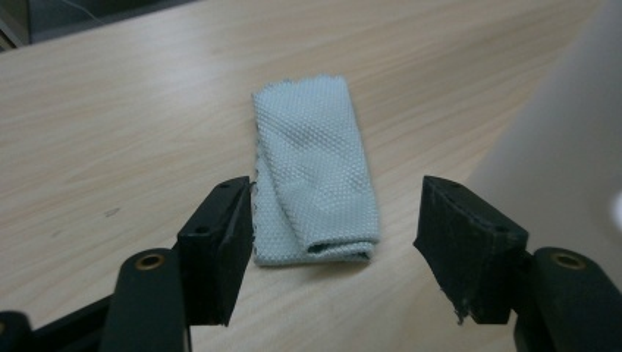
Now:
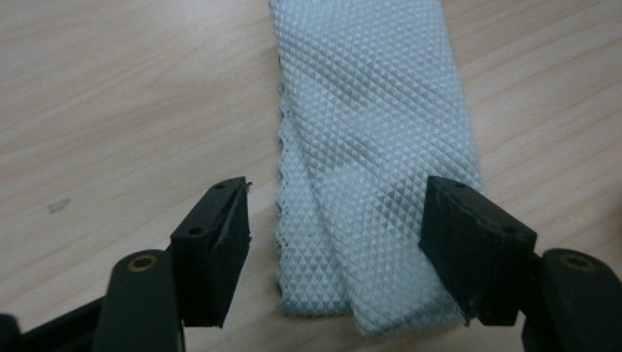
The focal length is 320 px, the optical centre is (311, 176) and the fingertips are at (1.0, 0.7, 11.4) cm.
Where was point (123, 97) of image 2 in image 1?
[156, 147]
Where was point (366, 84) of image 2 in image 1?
[307, 137]
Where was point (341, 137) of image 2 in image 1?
[294, 166]
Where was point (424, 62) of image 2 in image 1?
[338, 125]
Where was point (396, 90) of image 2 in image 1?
[324, 140]
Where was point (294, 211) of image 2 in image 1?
[264, 208]
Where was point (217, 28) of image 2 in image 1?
[218, 107]
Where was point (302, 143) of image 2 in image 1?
[271, 169]
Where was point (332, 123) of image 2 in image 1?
[288, 159]
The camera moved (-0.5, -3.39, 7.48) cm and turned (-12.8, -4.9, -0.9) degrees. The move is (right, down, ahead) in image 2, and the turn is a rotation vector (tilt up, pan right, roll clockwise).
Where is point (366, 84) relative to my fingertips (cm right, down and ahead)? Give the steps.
In image 1: (307, 137)
Lens distortion: small
With the camera's turn undone = (307, 137) rotated by (12.8, 4.9, 0.9) degrees = (336, 61)
Shift in x = 336 - 366 = -30 px
Pixels from centre = 336 - 311 = 25 px
Depth = (focal length * move right - pixels from centre * move ahead) / shift = (320 * (-0.5) - 25 * 7.48) / (-30) = (-160 - 187) / (-30) = -347 / (-30) = 11.6 cm
Right of the camera = (x - centre x) * depth / focal length = (366 - 311) * 11.6 / 320 = 2.0 cm
Down from the camera = (y - centre y) * depth / focal length = (84 - 176) * 11.6 / 320 = -3.3 cm
Offset = (right, down, depth) - fingertips = (2.0, -3.3, 11.6) - (1.0, 0.7, 11.4) = (1.0, -4.0, 0.2) cm
Would the fingertips close on that exact spot? no
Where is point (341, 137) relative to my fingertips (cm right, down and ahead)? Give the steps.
In image 1: (294, 166)
Lens distortion: small
With the camera's turn undone = (294, 166) rotated by (12.8, 4.9, 0.9) degrees = (322, 93)
Shift in y = 93 - 137 = -44 px
Pixels from centre = 93 - 176 = -83 px
Depth = (focal length * move down - pixels from centre * move ahead) / shift = (320 * (-3.39) - (-83) * 7.48) / (-44) = (-1084.8 - (-620.84)) / (-44) = -463.96 / (-44) = 10.5 cm
Right of the camera = (x - centre x) * depth / focal length = (341 - 311) * 10.5 / 320 = 1.0 cm
Down from the camera = (y - centre y) * depth / focal length = (137 - 176) * 10.5 / 320 = -1.3 cm
Offset = (right, down, depth) - fingertips = (1.0, -1.3, 10.5) - (1.0, 0.7, 11.4) = (0.0, -2.0, -0.9) cm
Would the fingertips close on that exact spot? no
